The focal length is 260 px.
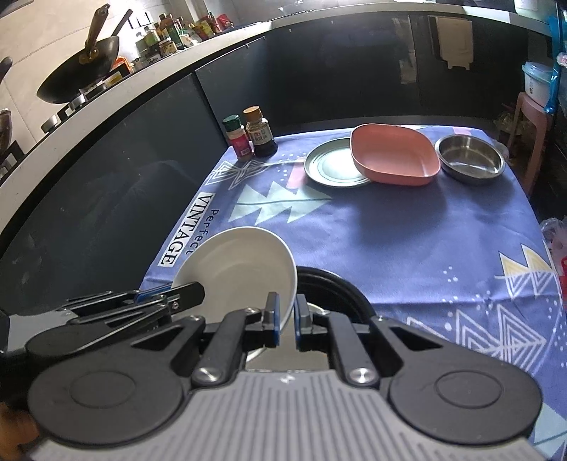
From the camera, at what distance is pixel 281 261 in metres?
0.173

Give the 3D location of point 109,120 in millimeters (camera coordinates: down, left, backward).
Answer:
(-235, 359, -409)

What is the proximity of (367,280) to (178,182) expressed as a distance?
54.5 cm

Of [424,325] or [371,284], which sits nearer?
[424,325]

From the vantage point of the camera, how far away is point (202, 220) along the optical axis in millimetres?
448

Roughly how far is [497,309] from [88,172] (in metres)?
0.658

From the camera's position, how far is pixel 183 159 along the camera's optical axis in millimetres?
647

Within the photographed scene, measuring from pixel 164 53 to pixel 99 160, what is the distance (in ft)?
2.881

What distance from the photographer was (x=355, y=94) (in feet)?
4.381

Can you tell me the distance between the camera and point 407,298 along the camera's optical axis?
25.4 centimetres

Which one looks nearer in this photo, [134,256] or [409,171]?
[409,171]

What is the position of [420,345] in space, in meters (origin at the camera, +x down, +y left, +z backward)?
(0.034, -0.042, -0.069)

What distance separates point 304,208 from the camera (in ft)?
1.286

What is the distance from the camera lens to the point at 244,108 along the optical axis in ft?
2.995

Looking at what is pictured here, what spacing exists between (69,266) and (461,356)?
53.8 centimetres

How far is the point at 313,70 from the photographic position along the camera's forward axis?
1.272m

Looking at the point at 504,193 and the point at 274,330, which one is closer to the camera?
the point at 274,330

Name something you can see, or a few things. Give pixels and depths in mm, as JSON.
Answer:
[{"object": "black bowl", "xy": [340, 291], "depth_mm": 237}]
